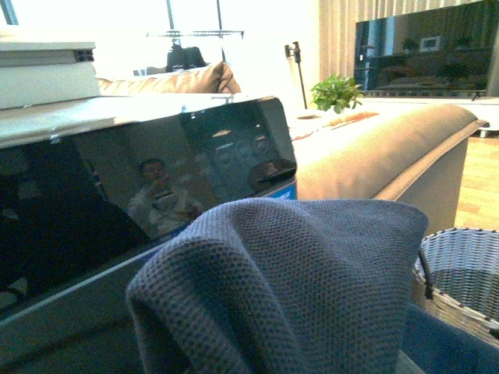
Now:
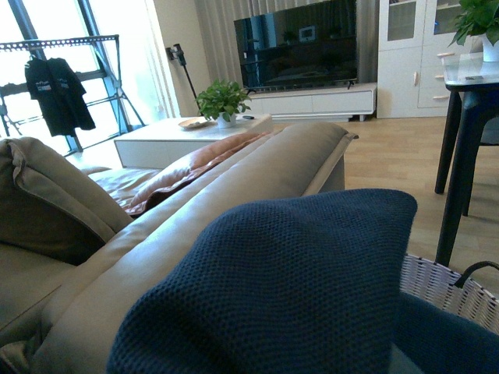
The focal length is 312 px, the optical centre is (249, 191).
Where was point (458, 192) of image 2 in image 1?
out of view
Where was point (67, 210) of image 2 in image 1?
hidden
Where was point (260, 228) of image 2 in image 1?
moved
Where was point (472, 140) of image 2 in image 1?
out of view
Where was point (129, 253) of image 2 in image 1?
hidden
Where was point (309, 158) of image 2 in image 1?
[438, 125]
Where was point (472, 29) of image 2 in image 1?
out of view
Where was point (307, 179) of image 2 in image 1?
[435, 141]
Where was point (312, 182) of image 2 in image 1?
[438, 145]
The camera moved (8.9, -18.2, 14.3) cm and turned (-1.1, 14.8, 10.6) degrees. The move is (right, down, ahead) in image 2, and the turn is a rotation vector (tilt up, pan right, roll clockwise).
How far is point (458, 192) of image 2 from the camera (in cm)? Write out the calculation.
Same point in image 1: out of view, so can't triangulate
Depth by eye ≈ 116.7 cm
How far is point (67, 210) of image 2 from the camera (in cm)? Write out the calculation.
Same point in image 1: hidden, so can't triangulate
Depth by eye ≈ 54.2 cm
